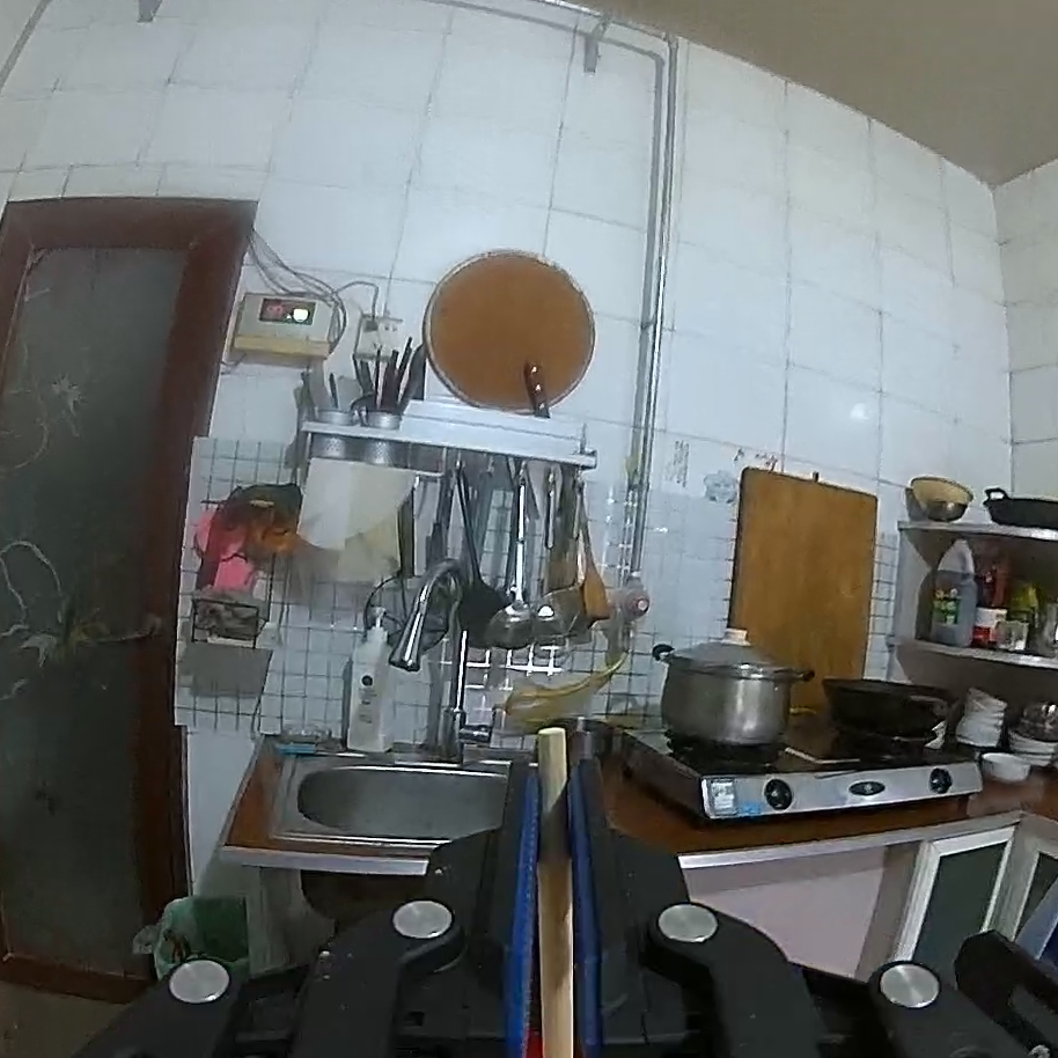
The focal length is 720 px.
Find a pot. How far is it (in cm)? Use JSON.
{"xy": [722, 692], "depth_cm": 122.0}
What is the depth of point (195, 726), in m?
1.336
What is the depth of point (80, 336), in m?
1.220
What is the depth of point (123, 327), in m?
1.247
